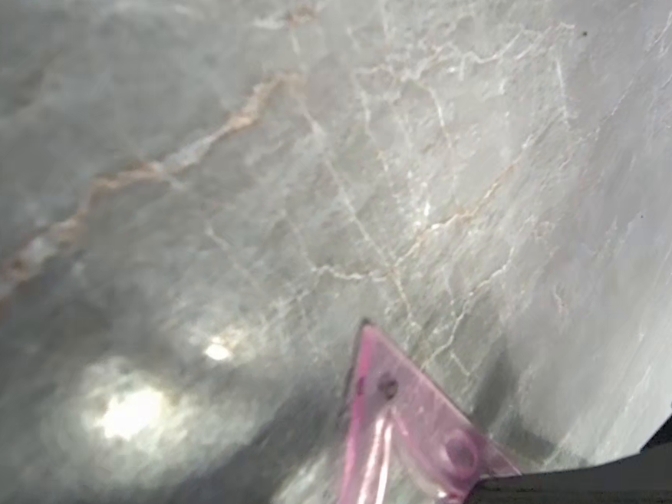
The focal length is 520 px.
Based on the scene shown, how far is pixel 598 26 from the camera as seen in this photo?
0.475 feet

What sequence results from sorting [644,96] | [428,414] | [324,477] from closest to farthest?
[324,477]
[428,414]
[644,96]

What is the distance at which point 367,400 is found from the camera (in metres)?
0.11

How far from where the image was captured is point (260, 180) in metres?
0.08

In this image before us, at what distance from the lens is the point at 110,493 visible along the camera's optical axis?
0.07 meters

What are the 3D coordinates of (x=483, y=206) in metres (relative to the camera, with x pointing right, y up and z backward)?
(0.036, 0.010, -0.123)

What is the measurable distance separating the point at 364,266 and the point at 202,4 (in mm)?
50

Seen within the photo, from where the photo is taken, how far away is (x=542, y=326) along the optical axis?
163mm

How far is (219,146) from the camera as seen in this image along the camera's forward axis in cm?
7.2

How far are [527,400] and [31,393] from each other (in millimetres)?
148

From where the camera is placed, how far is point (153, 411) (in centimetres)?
7.4

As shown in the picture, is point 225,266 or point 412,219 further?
point 412,219

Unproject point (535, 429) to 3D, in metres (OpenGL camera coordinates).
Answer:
(0.071, -0.059, -0.179)

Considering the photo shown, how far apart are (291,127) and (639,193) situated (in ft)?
0.58

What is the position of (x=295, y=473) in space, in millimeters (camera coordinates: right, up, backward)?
(-7, -39, -98)

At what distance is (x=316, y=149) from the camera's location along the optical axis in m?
0.08

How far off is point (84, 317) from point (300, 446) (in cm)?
4.8

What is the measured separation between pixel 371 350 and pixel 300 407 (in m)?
0.02

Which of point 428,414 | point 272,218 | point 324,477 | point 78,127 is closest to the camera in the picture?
point 78,127

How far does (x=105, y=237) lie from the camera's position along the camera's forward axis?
6.5cm

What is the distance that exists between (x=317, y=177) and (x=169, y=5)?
0.106ft

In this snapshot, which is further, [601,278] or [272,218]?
[601,278]
